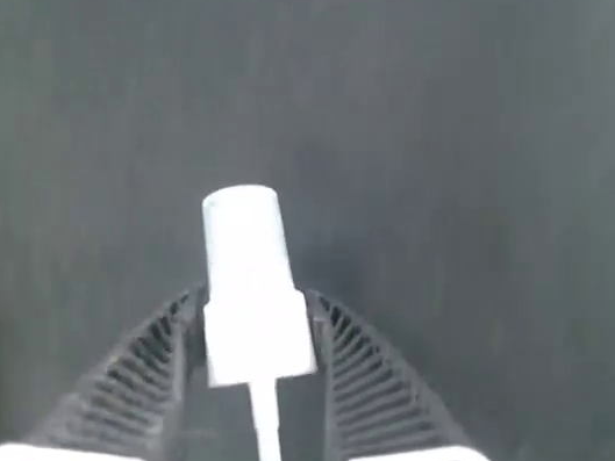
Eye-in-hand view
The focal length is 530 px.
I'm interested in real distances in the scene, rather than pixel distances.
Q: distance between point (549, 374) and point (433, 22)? It comes to 4.7 inches.
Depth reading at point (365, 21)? Its depth is about 6.5 inches.
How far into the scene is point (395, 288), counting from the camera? The depth is 6.5 inches.
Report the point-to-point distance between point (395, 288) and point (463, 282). It's about 0.9 inches.
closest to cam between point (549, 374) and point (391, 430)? Point (391, 430), by the look of it.
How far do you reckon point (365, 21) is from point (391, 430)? Somewhere around 5.0 inches.
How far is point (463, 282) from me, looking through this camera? Somewhere near 6.7 inches.
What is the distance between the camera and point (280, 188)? It's 6.3 inches away.
